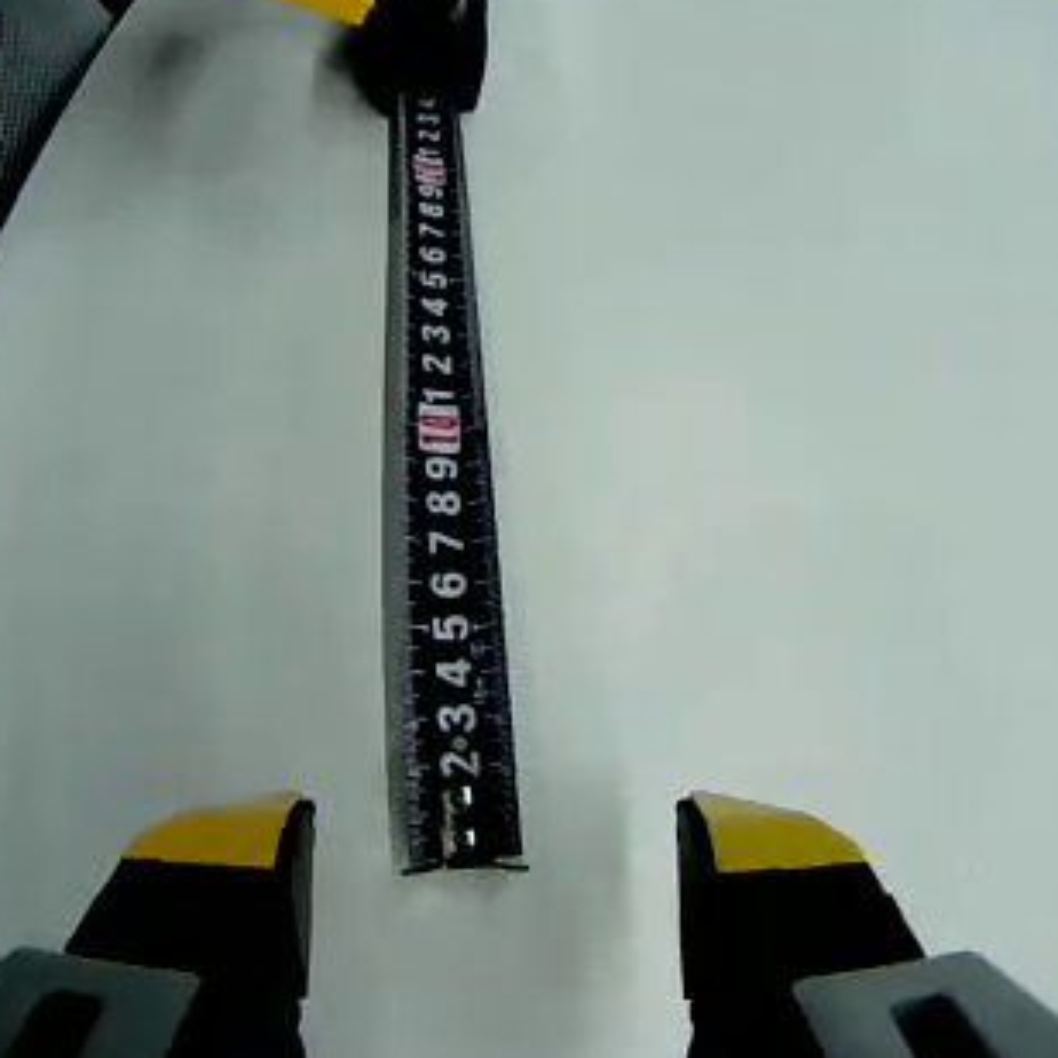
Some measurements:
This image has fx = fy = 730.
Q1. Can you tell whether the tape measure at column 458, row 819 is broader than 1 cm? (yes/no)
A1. yes

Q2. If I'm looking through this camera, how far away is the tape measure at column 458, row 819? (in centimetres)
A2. 13.3 cm.

